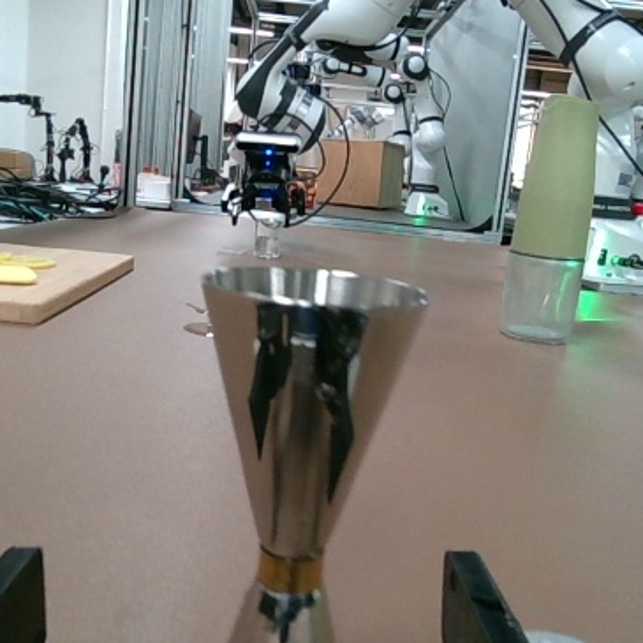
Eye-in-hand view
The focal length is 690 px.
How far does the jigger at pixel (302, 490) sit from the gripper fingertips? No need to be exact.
Approximately 0.04 m
